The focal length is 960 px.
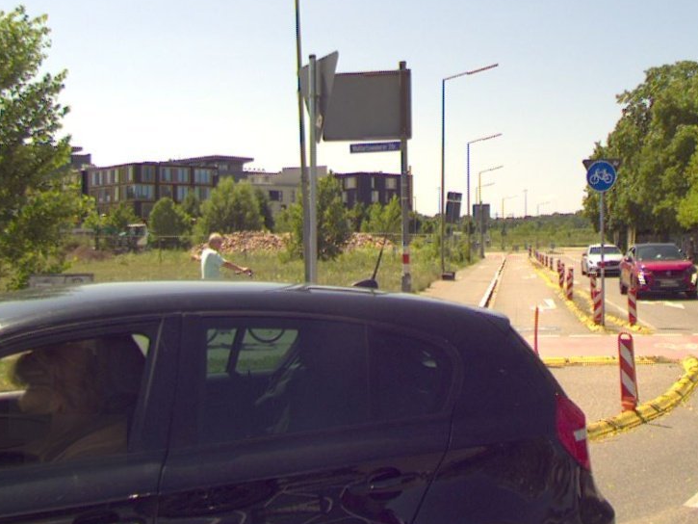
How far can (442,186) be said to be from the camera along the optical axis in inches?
1606

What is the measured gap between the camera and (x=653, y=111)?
208 ft

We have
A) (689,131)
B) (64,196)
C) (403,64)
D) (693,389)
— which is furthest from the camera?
(689,131)

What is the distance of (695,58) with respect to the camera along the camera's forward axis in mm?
75562

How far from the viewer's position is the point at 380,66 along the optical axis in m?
15.6

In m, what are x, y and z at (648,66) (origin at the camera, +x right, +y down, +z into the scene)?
(23.97, -15.01, 76.02)

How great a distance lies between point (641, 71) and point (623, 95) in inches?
105

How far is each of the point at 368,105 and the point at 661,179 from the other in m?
56.4

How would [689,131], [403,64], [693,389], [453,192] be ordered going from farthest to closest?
[689,131]
[453,192]
[403,64]
[693,389]

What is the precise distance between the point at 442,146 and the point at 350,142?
2563cm

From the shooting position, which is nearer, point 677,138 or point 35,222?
point 35,222

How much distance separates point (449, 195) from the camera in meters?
39.2

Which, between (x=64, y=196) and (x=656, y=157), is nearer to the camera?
(x=64, y=196)

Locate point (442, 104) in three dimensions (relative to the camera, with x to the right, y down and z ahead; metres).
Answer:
(4.02, -6.48, 40.74)

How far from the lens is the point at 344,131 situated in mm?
15795

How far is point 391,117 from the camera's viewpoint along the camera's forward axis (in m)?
15.7

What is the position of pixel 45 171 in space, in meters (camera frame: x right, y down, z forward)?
(-5.99, -1.72, 18.85)

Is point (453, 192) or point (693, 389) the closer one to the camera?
point (693, 389)

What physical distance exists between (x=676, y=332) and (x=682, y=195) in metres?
48.2

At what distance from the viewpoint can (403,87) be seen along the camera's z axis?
608 inches

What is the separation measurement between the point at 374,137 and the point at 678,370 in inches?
245

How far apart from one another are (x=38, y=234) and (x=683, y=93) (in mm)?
54265

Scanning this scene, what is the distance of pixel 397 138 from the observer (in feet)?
51.3
